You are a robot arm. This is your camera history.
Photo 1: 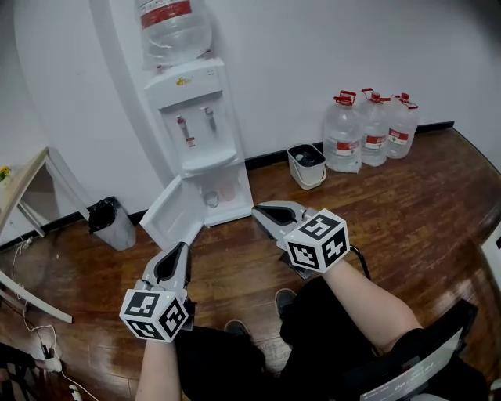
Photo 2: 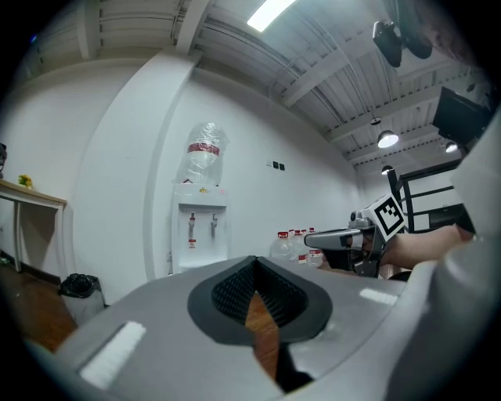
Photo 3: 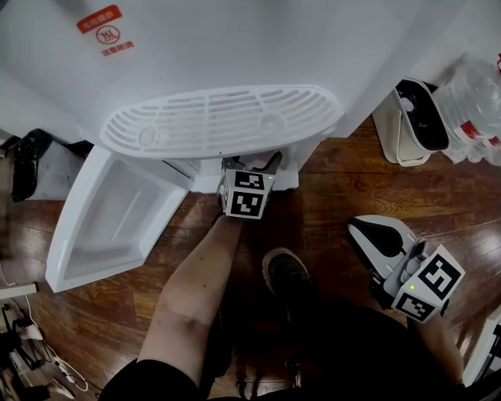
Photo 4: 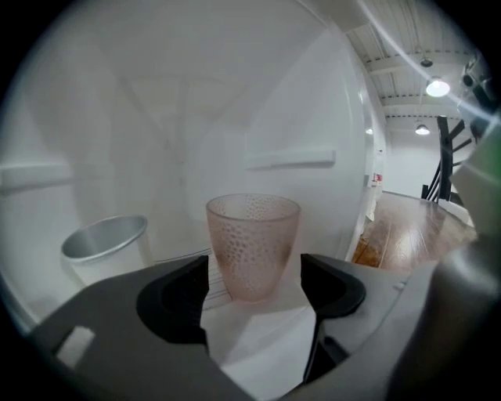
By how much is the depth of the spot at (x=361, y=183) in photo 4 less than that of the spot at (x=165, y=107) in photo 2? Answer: 23.3 inches.
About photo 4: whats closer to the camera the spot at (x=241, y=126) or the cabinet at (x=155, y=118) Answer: The cabinet at (x=155, y=118).
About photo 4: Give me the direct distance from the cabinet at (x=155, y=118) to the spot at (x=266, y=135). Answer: 6.2 inches.
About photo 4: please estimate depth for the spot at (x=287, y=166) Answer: 5.2 inches.
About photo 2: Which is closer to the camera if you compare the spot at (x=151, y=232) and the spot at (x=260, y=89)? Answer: The spot at (x=151, y=232).
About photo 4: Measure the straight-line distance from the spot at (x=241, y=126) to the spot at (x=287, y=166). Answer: 4.5 inches.
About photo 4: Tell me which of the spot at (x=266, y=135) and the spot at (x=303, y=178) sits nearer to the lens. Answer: The spot at (x=303, y=178).
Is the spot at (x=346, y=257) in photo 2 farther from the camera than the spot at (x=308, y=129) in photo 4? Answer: Yes.
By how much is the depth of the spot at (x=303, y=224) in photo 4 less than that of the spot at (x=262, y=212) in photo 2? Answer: 47.1 inches.
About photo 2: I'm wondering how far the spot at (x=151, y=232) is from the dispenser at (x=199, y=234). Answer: 20.3 inches.
